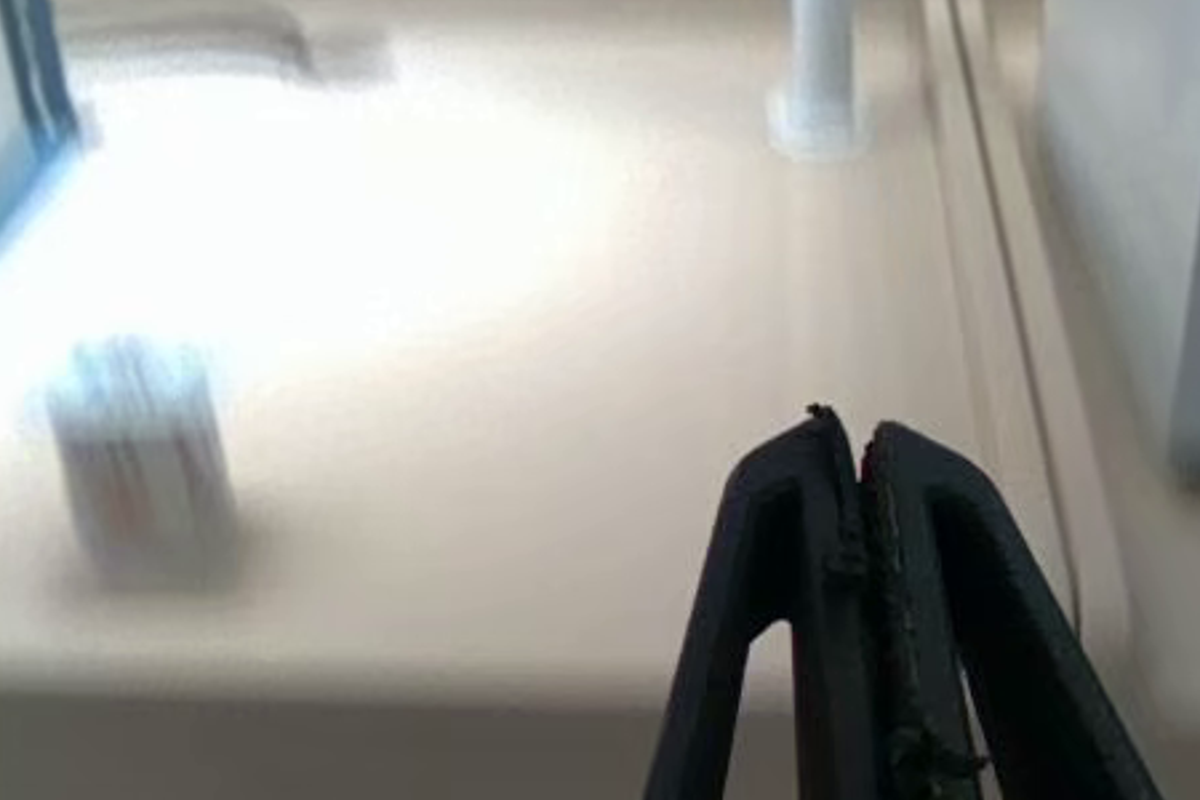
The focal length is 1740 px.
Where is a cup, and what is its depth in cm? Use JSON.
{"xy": [145, 457], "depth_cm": 53.5}
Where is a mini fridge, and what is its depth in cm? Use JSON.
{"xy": [1132, 12], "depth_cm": 62.1}
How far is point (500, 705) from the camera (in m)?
0.507
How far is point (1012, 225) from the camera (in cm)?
72.4
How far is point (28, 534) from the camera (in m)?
0.571
